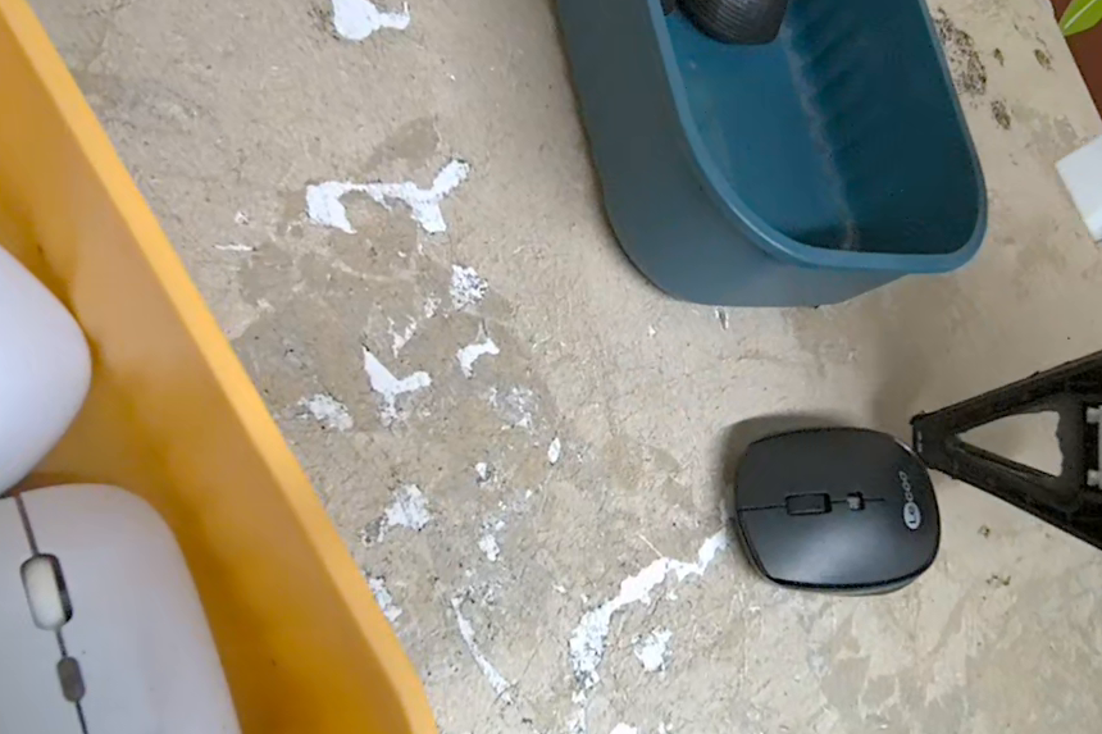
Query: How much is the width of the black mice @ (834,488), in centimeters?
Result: 5.8 centimeters
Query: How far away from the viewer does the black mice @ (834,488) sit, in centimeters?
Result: 31.5 centimeters
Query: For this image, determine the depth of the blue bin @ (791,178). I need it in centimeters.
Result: 39.5 centimeters
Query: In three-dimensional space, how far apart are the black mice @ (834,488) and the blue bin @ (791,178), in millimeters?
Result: 149 millimeters
